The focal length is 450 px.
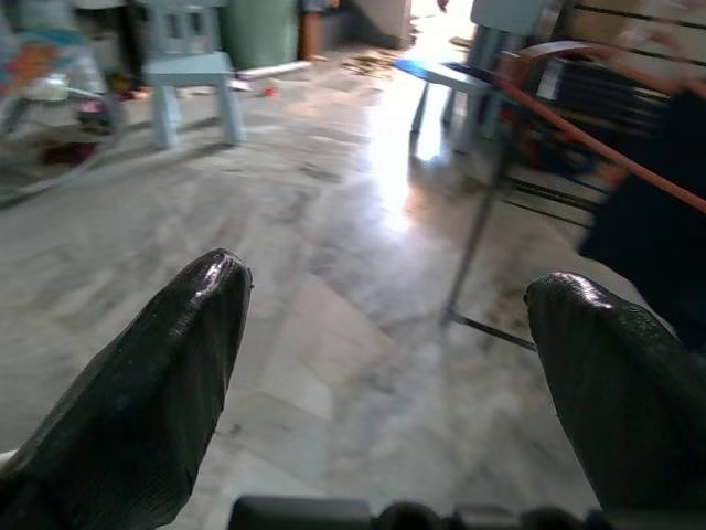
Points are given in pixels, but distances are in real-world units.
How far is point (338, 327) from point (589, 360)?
1.018 metres

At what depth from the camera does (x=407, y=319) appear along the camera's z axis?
112.3 cm

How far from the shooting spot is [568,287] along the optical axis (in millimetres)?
89

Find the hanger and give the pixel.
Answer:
(573, 131)

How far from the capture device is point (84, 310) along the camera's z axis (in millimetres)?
1047

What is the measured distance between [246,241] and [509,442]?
85.0 centimetres

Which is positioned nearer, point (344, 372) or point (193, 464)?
point (193, 464)

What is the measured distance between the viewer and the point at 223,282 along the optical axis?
86 millimetres

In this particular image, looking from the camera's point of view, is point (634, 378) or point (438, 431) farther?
point (438, 431)

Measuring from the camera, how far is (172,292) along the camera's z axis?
79 millimetres

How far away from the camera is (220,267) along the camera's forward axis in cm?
8.9

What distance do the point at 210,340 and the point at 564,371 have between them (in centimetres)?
6.7

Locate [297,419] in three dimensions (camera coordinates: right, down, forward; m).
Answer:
(-0.112, 0.314, 0.905)

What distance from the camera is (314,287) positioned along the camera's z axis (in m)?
1.179

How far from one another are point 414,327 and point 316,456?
1.299ft

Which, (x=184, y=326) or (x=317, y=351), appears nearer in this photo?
(x=184, y=326)

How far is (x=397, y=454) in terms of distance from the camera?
865 mm

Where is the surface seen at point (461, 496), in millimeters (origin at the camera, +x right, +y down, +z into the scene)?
(199, 425, 816)
